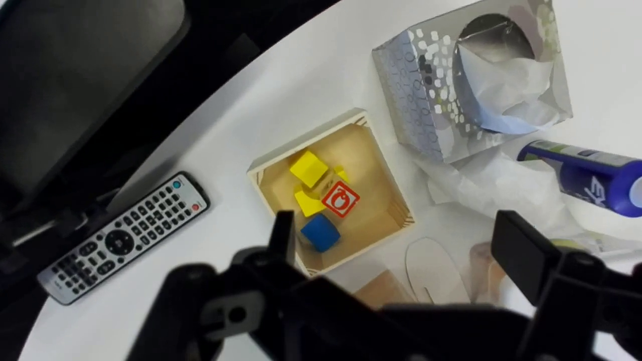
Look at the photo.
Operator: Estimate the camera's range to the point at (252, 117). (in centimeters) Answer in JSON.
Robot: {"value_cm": 39.6}
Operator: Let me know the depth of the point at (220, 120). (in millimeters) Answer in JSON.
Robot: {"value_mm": 393}
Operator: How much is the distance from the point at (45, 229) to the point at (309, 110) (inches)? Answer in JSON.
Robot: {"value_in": 10.1}
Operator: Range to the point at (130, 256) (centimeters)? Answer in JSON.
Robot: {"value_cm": 40.1}
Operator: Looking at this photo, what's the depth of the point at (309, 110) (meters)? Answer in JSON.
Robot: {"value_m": 0.400}
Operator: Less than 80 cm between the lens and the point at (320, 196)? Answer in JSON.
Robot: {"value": true}
